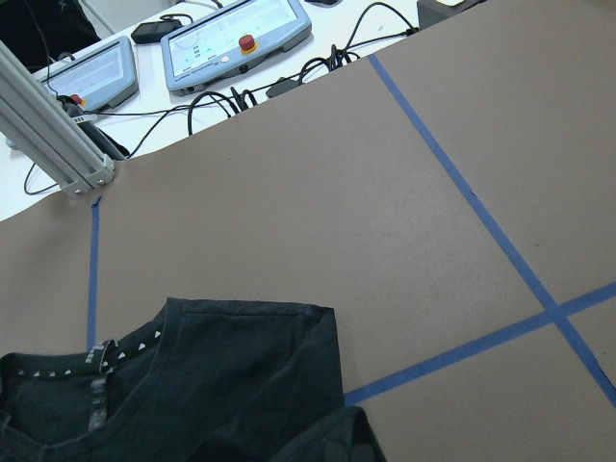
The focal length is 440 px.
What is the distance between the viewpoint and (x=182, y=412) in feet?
1.231

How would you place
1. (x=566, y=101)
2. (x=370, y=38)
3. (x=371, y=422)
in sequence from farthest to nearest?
1. (x=370, y=38)
2. (x=566, y=101)
3. (x=371, y=422)

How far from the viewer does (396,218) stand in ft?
1.399

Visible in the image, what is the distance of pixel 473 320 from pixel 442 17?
499mm

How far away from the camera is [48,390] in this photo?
428 mm

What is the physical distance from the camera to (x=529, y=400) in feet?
1.002

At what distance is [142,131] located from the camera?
2.752 ft

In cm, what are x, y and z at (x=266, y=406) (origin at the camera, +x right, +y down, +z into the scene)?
(-3.4, 14.2, 35.6)

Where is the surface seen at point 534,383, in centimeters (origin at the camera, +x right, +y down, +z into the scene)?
(15.8, 10.8, 31.0)

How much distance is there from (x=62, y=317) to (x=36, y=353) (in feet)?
0.141

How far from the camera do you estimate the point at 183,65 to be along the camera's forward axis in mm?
876

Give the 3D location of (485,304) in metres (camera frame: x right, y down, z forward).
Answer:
(0.140, 0.060, 0.353)

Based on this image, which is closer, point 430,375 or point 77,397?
point 430,375

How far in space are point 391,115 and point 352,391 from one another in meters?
0.309

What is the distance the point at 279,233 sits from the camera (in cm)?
45.8

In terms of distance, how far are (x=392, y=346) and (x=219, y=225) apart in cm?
23.3

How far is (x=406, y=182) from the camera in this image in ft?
1.466

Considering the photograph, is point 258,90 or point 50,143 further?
point 258,90

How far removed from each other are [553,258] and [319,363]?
0.207 metres

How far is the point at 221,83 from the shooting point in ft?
2.772

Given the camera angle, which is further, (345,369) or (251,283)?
(251,283)

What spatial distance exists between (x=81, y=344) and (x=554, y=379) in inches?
16.85

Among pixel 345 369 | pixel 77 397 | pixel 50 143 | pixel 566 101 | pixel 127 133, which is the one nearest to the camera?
pixel 345 369
